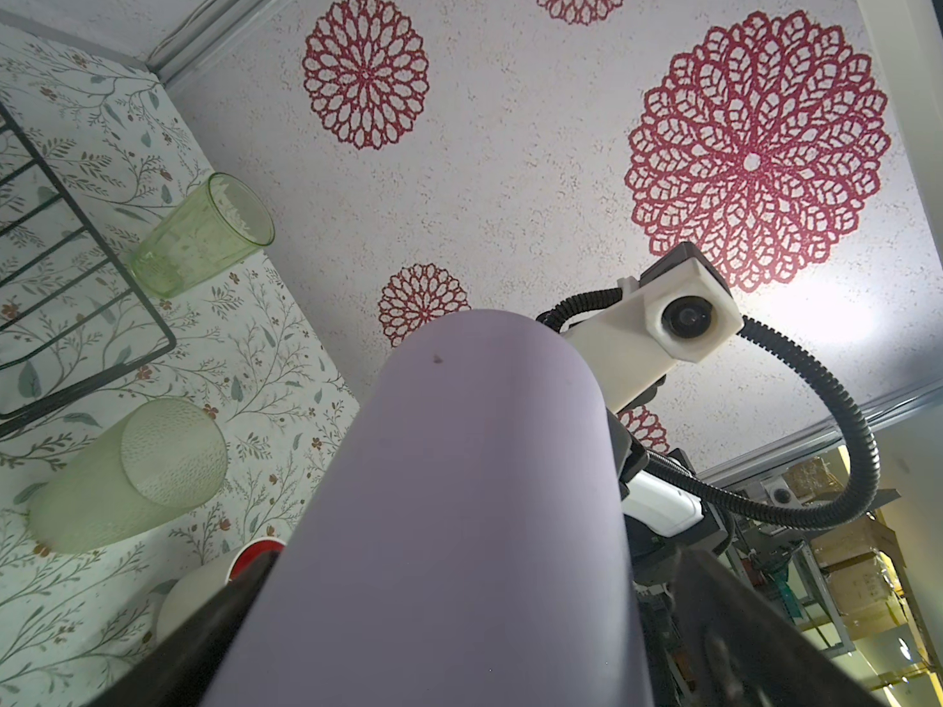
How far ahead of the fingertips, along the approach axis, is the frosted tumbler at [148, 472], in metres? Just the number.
0.156
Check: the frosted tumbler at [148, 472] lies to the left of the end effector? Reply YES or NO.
YES.
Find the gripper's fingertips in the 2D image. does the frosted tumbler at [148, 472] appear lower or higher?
Higher.
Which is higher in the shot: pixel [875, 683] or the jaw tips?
The jaw tips.
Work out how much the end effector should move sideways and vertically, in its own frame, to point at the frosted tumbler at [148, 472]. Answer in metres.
left 0.224 / down 0.122
